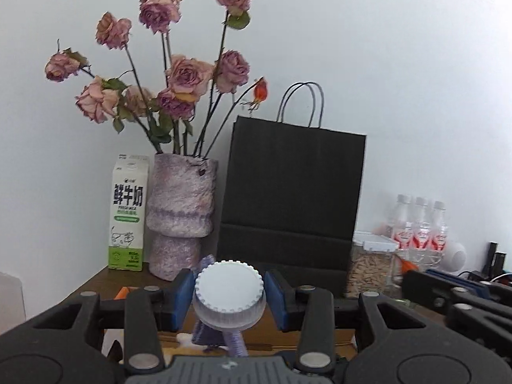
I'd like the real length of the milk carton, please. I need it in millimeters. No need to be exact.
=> 230 millimeters
